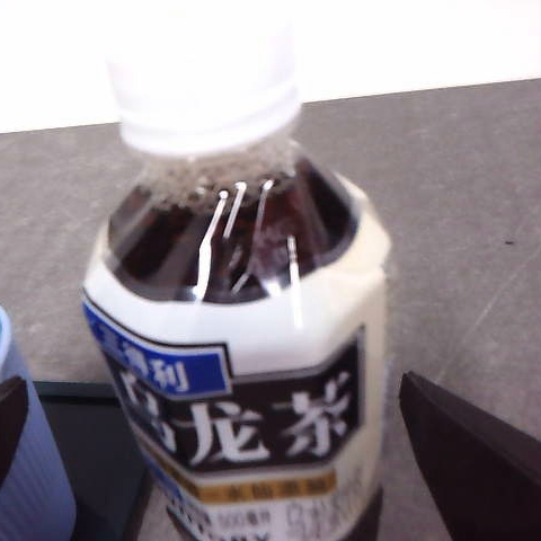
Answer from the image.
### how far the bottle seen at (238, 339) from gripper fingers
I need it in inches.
I'd put it at 2 inches.

